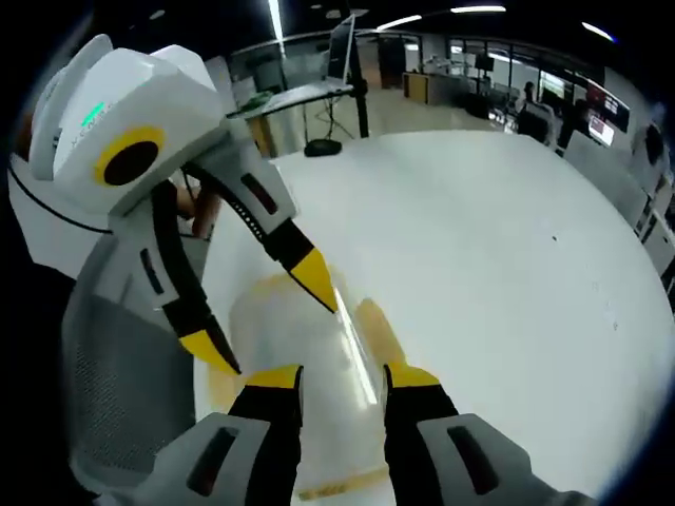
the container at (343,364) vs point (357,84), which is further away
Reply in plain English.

Of the container at (343,364) and point (357,84), the more remote from the camera is point (357,84).

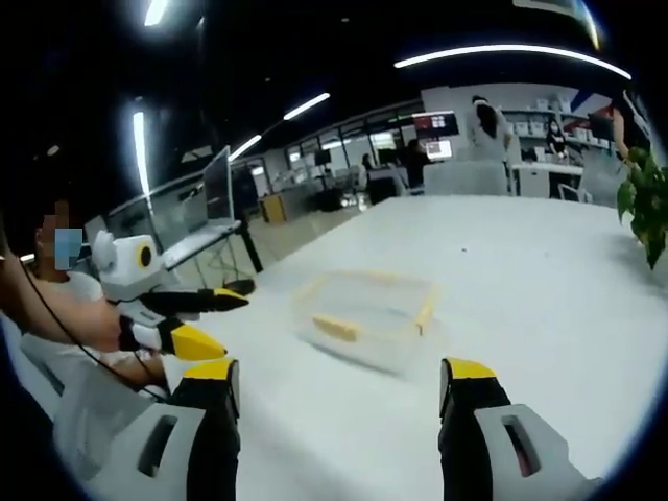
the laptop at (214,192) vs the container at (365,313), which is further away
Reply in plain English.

Of the laptop at (214,192) and the container at (365,313), the more remote from the camera is the laptop.

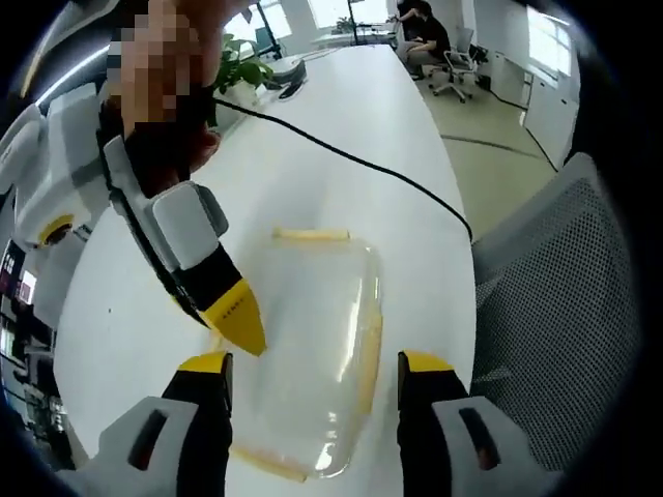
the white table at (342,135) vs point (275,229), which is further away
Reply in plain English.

Of the white table at (342,135) and point (275,229), the more remote from the camera is the white table at (342,135).

